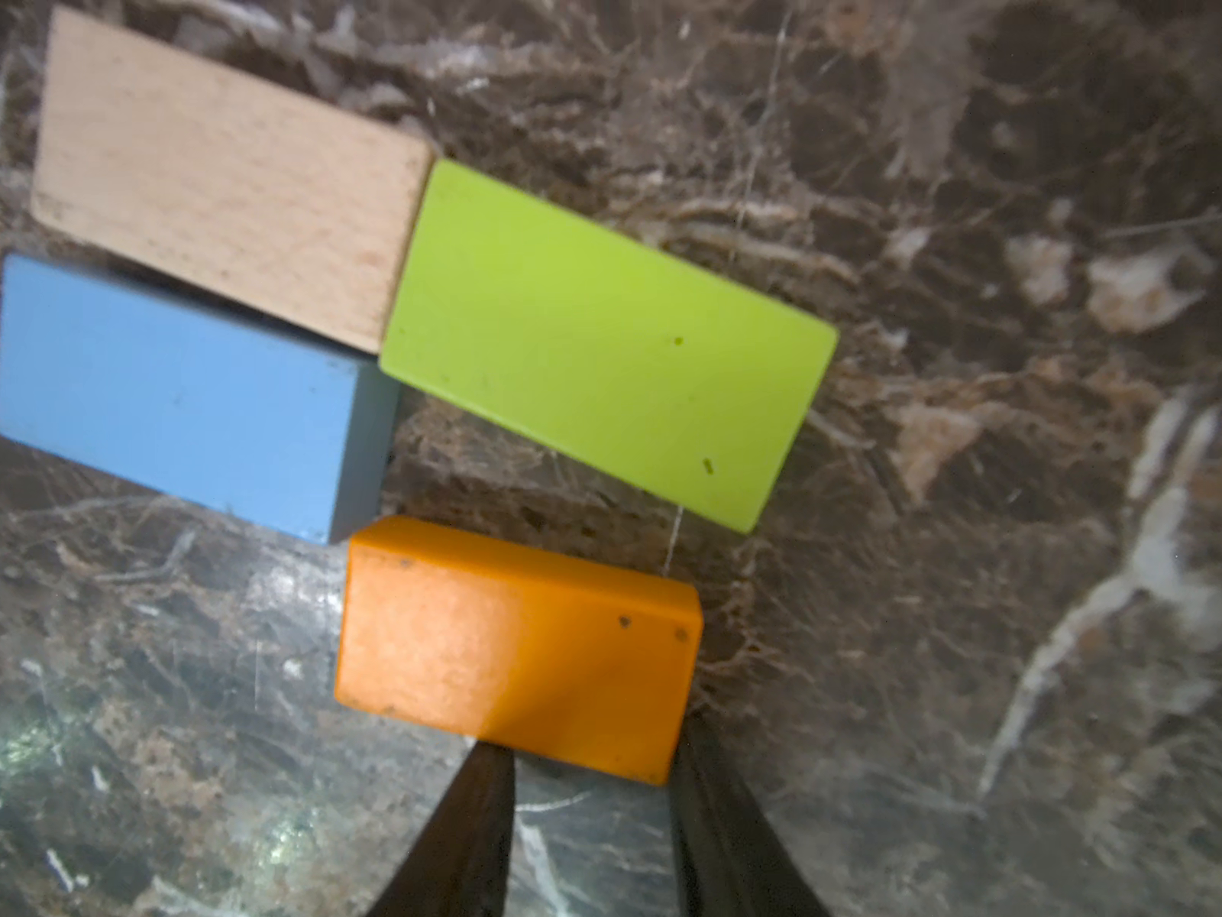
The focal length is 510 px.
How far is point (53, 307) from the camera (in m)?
0.081
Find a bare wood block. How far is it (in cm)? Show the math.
Pixel: (217, 176)
Edge pixels: (42, 113), (404, 249)
Size in pixels = √((404 − 42)² + (249 − 113)²) = 387 px
Actual size ≈ 5.9 cm
Depth = focal length × actual size / size in pixels = 510 × 5.9 / 387 = 7.8 cm
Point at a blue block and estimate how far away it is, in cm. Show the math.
Pixel: (211, 406)
Edge pixels: (158, 489), (216, 309)
Size in pixels = √((216 − 158)² + (489 − 309)²) = 189 px
Actual size ≈ 3.0 cm
Depth = focal length × actual size / size in pixels = 510 × 3.0 / 189 = 8.1 cm
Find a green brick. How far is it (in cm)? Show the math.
Pixel: (553, 326)
Edge pixels: (405, 264), (796, 432)
Size in pixels = √((796 − 405)² + (432 − 264)²) = 426 px
Actual size ≈ 6.0 cm
Depth = focal length × actual size / size in pixels = 510 × 6.0 / 426 = 7.2 cm
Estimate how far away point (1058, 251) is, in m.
0.078
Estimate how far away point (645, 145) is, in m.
0.082
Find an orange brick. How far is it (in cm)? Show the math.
Pixel: (522, 647)
Edge pixels: (345, 607), (688, 688)
Size in pixels = √((688 − 345)² + (688 − 607)²) = 352 px
Actual size ≈ 5.7 cm
Depth = focal length × actual size / size in pixels = 510 × 5.7 / 352 = 8.3 cm
